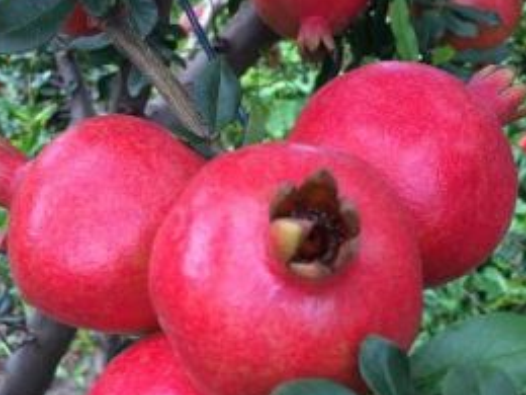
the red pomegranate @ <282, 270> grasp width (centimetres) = 9
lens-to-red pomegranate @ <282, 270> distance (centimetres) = 50
